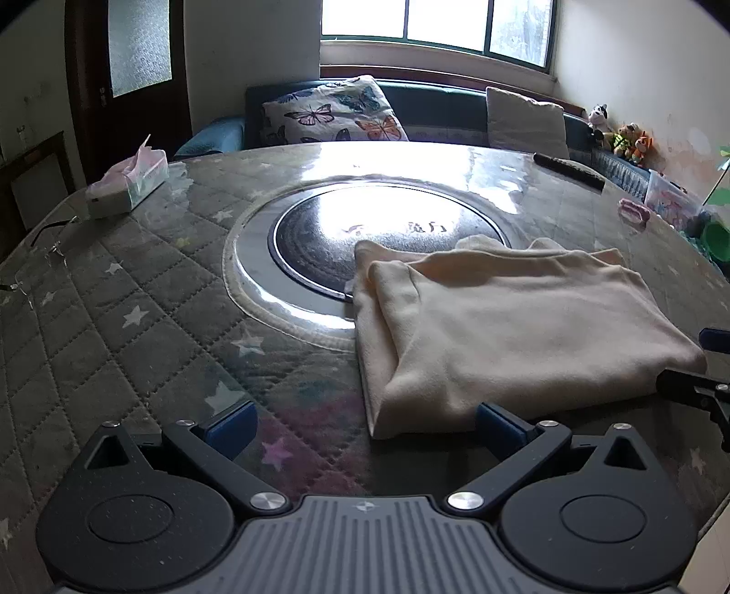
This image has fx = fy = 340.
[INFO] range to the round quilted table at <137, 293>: 23 cm
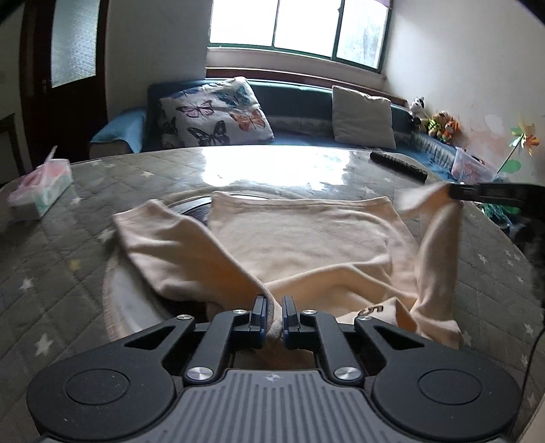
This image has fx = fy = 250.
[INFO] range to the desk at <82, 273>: 22 cm
